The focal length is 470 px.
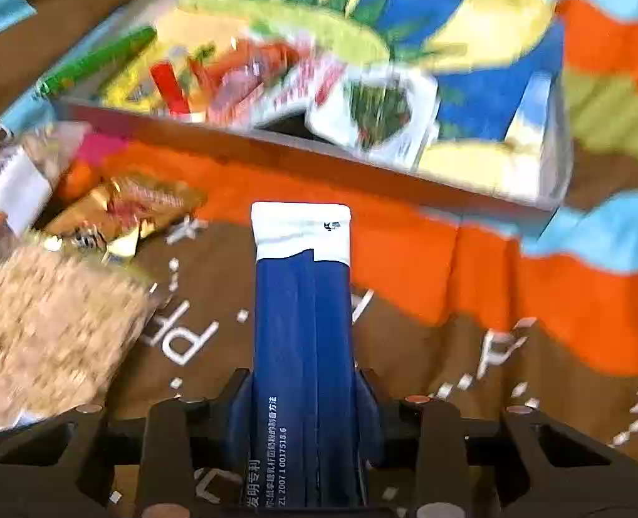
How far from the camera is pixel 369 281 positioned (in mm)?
228

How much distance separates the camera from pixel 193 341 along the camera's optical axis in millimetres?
196

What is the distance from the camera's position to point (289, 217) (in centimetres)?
19.0

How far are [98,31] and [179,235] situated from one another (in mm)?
227

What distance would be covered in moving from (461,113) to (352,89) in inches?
3.25

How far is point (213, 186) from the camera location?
10.60 inches

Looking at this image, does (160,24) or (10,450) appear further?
(160,24)

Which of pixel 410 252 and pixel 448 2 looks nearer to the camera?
pixel 410 252

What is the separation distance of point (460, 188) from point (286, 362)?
0.148 meters

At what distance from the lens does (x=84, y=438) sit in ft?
0.234

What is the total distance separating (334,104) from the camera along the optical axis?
270mm

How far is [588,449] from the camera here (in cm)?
7.0

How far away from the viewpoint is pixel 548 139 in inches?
10.85

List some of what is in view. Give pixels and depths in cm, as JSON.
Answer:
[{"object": "striped blanket", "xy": [580, 311], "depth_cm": 20.2}, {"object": "tray", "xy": [487, 196], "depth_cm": 23.8}]

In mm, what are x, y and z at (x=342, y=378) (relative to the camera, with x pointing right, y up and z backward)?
(7, -36, -138)

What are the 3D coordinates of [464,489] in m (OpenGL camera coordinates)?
(0.022, -0.034, -0.061)

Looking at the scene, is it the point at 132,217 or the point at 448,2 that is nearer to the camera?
the point at 132,217

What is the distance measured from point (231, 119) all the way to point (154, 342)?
15.9 cm
